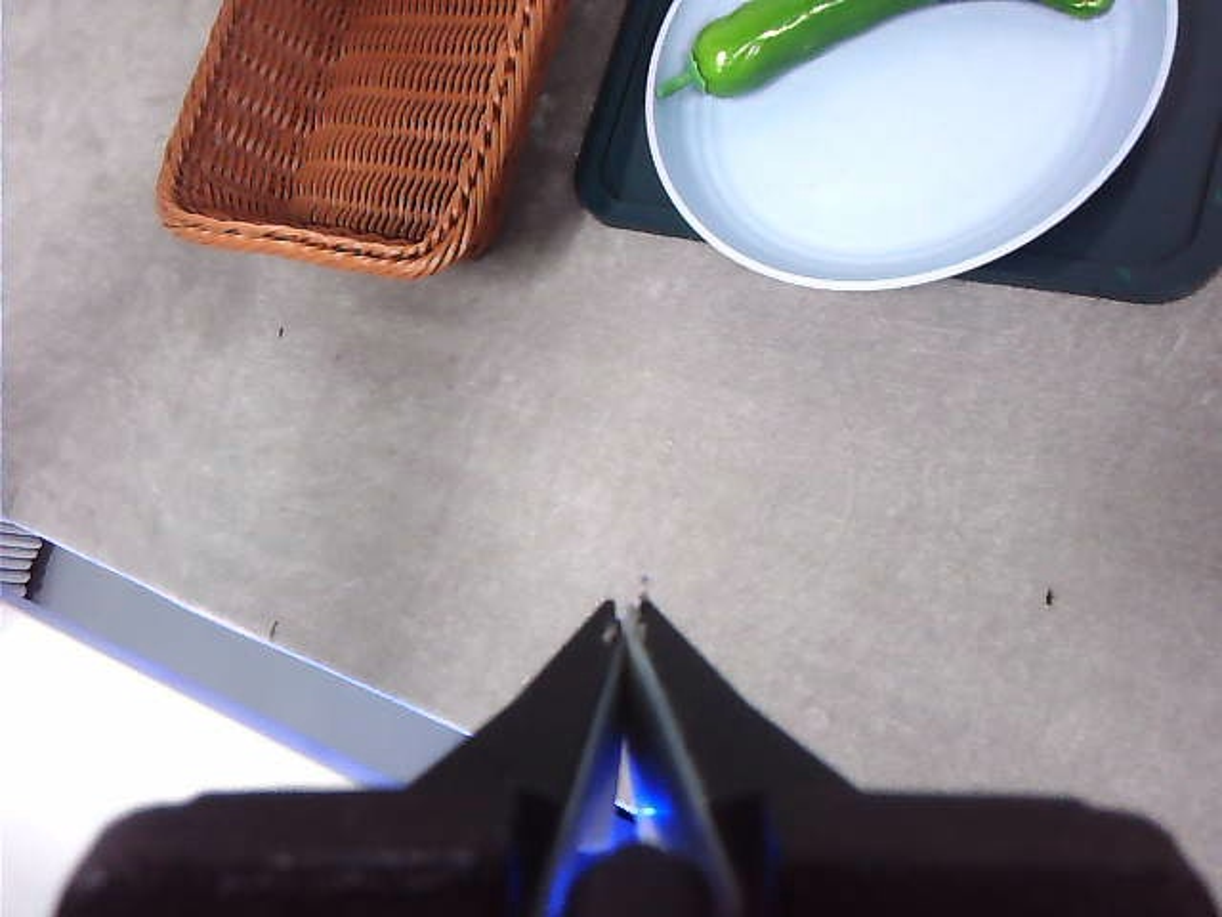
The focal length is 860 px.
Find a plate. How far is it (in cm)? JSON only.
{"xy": [913, 153], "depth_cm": 35.1}
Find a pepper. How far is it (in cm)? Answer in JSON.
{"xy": [745, 48], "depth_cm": 35.7}
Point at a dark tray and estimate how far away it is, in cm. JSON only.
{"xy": [1142, 243], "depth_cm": 31.7}
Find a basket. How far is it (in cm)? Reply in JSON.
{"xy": [350, 132], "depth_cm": 45.3}
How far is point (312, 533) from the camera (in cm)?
43.0
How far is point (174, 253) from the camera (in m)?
0.508
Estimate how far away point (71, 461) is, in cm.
50.6
